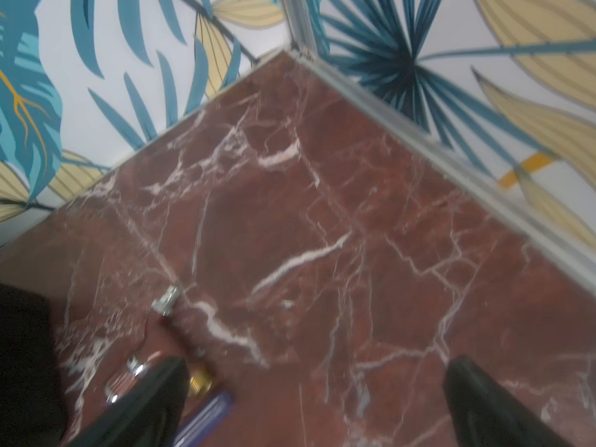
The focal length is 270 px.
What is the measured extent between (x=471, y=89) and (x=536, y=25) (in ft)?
0.286

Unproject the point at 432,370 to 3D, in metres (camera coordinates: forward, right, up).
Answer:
(0.241, 0.120, -0.122)

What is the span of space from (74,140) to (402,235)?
51.3 centimetres

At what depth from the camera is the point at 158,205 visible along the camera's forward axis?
0.416 metres

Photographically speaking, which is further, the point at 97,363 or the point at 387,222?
the point at 97,363

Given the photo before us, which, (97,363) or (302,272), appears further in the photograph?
(97,363)

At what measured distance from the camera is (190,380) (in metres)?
0.272

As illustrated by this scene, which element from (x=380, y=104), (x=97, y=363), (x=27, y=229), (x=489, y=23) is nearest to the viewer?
(x=489, y=23)

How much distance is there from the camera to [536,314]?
0.234 m

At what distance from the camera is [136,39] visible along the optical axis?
41.2 cm

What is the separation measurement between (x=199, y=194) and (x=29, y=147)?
0.268 meters

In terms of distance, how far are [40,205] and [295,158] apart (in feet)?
1.473

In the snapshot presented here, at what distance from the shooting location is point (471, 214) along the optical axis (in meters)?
0.284

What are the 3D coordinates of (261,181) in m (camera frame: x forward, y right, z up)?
(0.381, -0.049, 0.055)

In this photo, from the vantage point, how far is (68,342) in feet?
1.175

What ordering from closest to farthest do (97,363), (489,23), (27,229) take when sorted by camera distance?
(489,23) → (97,363) → (27,229)

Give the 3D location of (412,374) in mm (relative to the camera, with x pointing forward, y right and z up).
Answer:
(244, 103, -126)

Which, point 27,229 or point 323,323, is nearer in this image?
point 323,323

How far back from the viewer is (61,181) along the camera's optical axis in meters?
0.483

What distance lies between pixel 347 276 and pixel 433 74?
0.250m

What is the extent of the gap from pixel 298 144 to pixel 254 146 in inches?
2.70

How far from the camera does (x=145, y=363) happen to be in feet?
0.943

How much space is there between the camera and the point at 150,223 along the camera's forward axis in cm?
40.5
